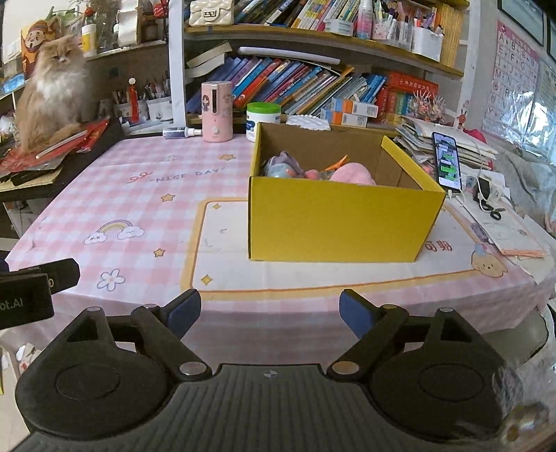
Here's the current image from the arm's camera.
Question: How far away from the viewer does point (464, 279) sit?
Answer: Its depth is about 31.4 cm.

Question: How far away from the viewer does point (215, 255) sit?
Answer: Roughly 33.5 cm.

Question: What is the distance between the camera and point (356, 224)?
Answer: 29.3 cm or so.

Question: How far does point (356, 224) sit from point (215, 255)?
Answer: I'd say 18.2 cm.

